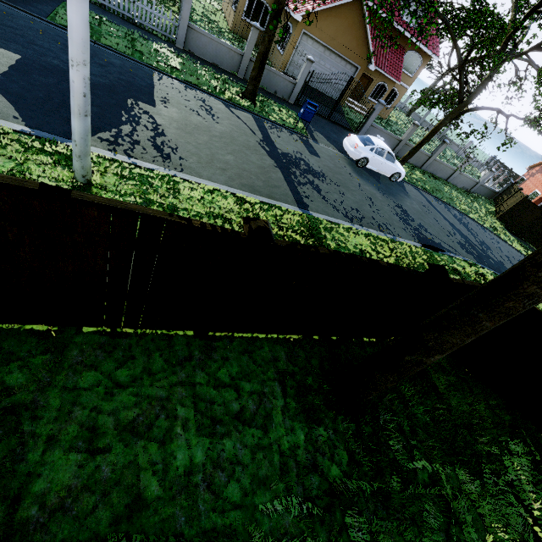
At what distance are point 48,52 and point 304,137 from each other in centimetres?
1061

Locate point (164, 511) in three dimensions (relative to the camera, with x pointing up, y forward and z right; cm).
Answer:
(-278, 313, -123)

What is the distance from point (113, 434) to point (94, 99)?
8.98 meters

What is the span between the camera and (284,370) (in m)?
4.96

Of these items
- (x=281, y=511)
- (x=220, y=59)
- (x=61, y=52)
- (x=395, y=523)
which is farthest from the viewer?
(x=220, y=59)

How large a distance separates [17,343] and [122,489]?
2272 mm

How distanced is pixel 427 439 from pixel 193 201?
752cm

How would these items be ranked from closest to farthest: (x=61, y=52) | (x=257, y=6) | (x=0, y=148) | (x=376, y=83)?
(x=0, y=148) → (x=61, y=52) → (x=257, y=6) → (x=376, y=83)

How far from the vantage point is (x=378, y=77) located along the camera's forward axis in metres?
24.4

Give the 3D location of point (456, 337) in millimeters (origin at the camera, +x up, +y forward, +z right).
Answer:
(-866, 3529, 2410)

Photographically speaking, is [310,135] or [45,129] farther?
[310,135]

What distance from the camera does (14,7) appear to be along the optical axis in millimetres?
9156

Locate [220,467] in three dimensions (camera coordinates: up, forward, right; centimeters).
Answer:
(-263, 364, -68)

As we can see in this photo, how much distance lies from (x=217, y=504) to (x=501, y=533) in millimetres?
5218

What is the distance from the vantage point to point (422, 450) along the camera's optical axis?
207 inches

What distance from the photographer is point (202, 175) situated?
26.5 ft

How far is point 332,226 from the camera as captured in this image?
948 centimetres

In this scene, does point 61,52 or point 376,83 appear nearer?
point 61,52

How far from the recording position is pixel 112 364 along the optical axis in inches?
151

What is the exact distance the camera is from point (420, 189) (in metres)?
18.8

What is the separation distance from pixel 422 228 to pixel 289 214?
8.81m

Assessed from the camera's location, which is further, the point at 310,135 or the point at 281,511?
the point at 310,135

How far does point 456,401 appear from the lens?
6.66 metres
